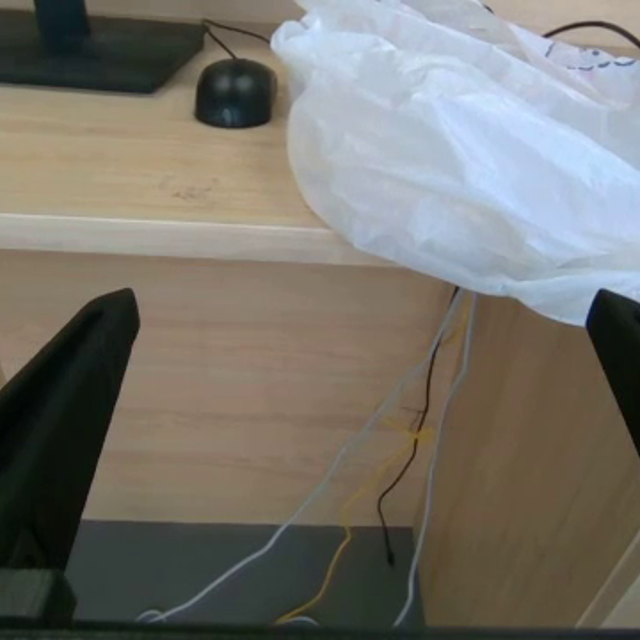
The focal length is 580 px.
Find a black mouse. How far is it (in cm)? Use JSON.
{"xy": [232, 93], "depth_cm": 36.0}
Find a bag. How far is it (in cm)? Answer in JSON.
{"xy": [559, 160], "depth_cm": 20.8}
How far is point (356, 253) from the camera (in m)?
0.265
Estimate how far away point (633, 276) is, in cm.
21.3
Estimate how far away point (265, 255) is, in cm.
26.9
